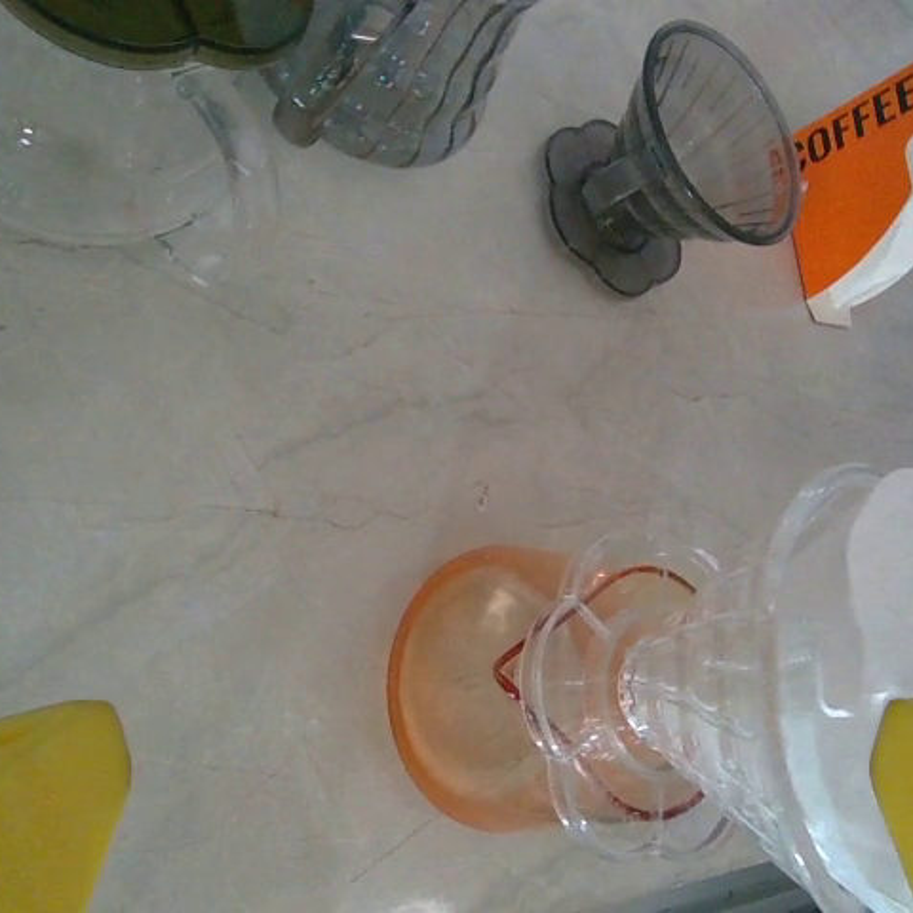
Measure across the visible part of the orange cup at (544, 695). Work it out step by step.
Actual size: about 10.8 cm
Edge pixels: (544, 552), (544, 824)
Size in the image = 824 - 552 = 272 px
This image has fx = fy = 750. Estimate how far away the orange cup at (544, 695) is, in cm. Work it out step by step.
Distance from the camera = focal length * actual size / size in the image = 750 * 10.8 / 272 = 29.8 cm
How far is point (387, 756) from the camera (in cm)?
26.4
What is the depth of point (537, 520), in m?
0.326
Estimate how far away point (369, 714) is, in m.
0.264
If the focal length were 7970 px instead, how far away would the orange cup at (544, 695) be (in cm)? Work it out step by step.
Distance from the camera = focal length * actual size / size in the image = 7970 * 10.8 / 272 = 316.5 cm
